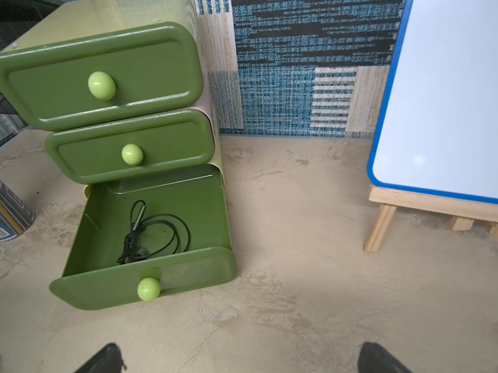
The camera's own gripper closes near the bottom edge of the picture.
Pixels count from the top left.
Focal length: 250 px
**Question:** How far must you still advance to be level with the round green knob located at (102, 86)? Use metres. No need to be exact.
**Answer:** Roughly 0.21 m.

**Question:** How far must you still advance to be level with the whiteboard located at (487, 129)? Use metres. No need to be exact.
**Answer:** Roughly 0.17 m.

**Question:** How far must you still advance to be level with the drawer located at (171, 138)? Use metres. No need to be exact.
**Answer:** Roughly 0.26 m.

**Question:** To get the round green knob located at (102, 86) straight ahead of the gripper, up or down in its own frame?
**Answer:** Up.

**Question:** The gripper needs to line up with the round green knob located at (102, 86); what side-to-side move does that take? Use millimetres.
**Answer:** Left 140 mm.

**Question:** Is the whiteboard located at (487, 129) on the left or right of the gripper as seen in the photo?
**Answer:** Right.

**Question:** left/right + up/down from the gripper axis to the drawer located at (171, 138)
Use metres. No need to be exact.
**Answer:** Left 0.09 m, up 0.03 m.

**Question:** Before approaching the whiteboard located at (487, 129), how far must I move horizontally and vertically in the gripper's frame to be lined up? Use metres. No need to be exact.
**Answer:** Right 0.22 m, up 0.06 m.

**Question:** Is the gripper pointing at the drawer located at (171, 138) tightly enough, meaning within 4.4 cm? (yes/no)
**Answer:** No.

